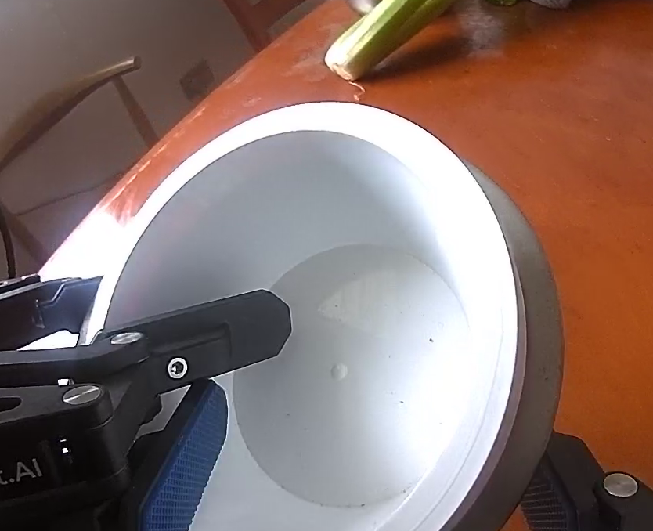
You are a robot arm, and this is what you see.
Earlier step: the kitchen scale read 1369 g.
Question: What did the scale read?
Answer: The scale read 1369 g.

Question: Estimate how far from the lens point (291, 328) is. Answer in a sentence.
Answer: Seen from the camera, point (291, 328) lies at a depth of 5.4 inches.

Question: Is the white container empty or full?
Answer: Empty, apart from tiny specks

Question: what depth is point (126, 21) at
Tell me briefly.
Answer: The range from the camera to point (126, 21) is 40.5 inches.

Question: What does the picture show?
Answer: A black robotic gripper with blue pads reaches over a round white container on an orange-brown table, with a green stalk and a wooden chair behind it.

Question: Which of the two, point (159, 456) or point (511, 124), is further from the camera? Answer in a sentence.
Answer: Comparing point (511, 124) and point (159, 456), the more distant object is point (511, 124).

Question: Please tell me the depth of the white bowl at (356, 321) as seen from the camera. Answer in a sentence.
Answer: The white bowl at (356, 321) appears at a camera distance of 5.1 inches.

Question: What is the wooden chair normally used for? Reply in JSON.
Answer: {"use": "sitting"}

